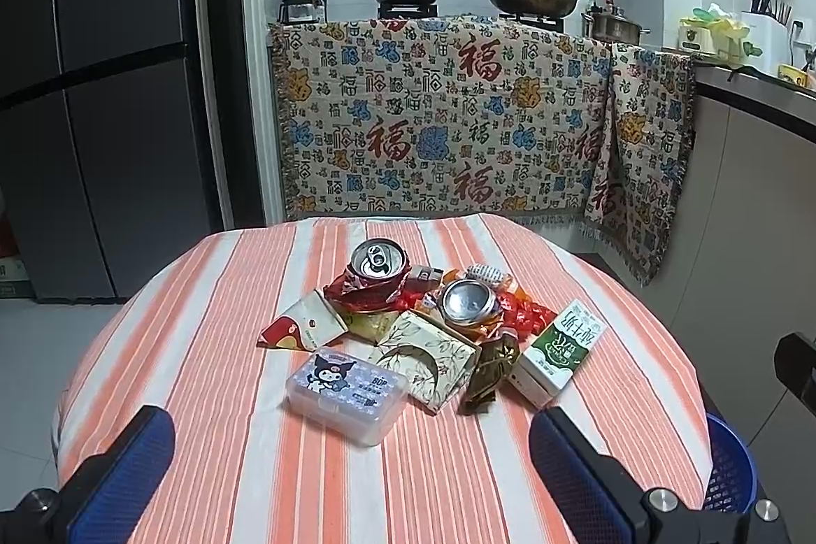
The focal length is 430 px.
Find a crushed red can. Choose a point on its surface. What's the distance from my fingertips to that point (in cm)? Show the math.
Where the fingertips would meet: at (350, 394), depth ~ 13.1 cm
Crushed red can: at (370, 281), depth ~ 42.3 cm
Ahead = object depth - fingertip depth = 42.3 - 13.1 = 29.2 cm
Right of the fingertips ~ 2.0 cm
Down from the fingertips ~ -3.6 cm
Straight-line distance = sqrt(ahead**2 + right**2 + down**2) = sqrt(29.2**2 + 2.0**2 + (-3.6)**2) = 29.5 cm
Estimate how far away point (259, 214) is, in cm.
117.4
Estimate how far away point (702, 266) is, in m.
0.77
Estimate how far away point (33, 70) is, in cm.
90.4
